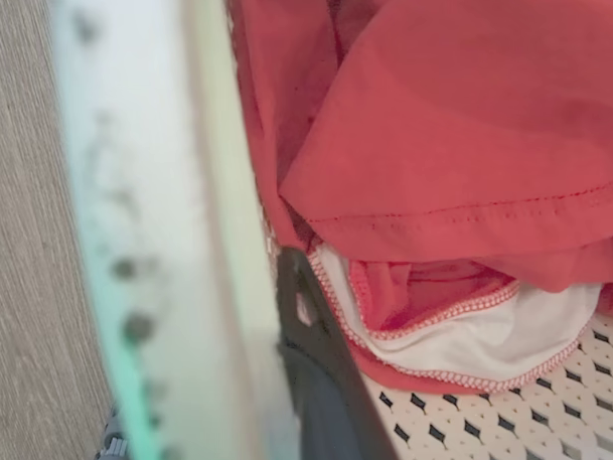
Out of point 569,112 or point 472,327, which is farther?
point 472,327

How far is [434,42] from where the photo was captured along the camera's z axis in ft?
0.367

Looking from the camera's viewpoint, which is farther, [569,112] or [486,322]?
[486,322]

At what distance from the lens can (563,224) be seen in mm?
139

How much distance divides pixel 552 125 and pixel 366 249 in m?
0.059

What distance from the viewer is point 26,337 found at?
15.57 inches

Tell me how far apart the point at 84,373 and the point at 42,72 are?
249 mm

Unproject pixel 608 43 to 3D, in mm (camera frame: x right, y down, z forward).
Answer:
(65, -40, 106)

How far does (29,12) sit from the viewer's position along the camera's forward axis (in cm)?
33.3

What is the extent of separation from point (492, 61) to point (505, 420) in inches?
4.38

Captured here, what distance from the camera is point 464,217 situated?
14.1 cm

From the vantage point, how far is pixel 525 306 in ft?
0.567

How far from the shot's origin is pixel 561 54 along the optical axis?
0.358 ft

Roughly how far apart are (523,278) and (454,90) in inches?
2.65

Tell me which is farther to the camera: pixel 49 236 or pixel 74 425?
pixel 74 425

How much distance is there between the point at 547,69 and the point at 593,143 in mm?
29

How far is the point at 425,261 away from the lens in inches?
5.78

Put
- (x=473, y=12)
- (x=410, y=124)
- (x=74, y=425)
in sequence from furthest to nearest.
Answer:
1. (x=74, y=425)
2. (x=410, y=124)
3. (x=473, y=12)

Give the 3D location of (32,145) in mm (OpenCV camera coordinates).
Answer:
(-209, -65, 357)

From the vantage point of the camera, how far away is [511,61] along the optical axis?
0.113 meters

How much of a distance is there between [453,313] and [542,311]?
0.113 feet

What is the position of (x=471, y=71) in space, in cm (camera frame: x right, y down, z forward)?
(3.9, -3.8, 11.6)

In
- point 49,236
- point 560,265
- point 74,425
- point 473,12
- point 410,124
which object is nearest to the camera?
point 473,12
